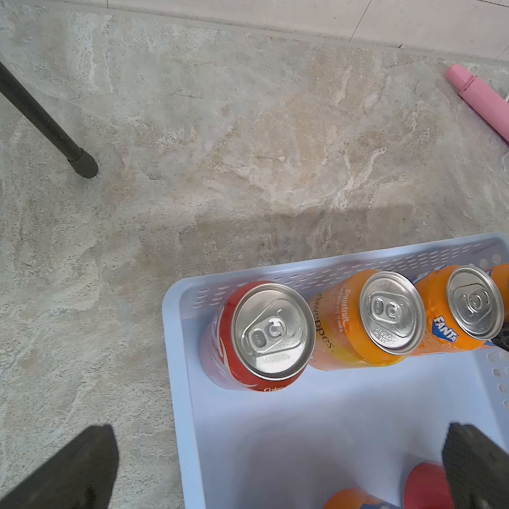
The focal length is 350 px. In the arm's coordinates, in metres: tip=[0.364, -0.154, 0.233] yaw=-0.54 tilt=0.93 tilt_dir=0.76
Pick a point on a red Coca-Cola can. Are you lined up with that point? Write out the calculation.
Red Coca-Cola can: pixel (256, 345)
Where the gripper would land if lowered vertically: (191, 414)
Offset right in the image: about 0.021 m
Offset up in the image: about 0.036 m
Image right, in the arm's axes = (cos(yaw), sin(yaw)) = (cos(-0.54), sin(-0.54)) = (0.858, -0.514)
Image up, in the arm's axes = (-sin(yaw), cos(yaw)) = (0.514, 0.858)
Move = offset right * image right + offset up * image up = 0.021 * (0.858, -0.514) + 0.036 * (0.514, 0.858) = (0.037, 0.020) m
New position = tip + move = (0.364, -0.154) + (0.037, 0.020) = (0.401, -0.134) m
Length of the move = sqrt(0.037^2 + 0.020^2) = 0.042 m
Lined up (within 0.02 m)? 0.042 >= 0.02, so no
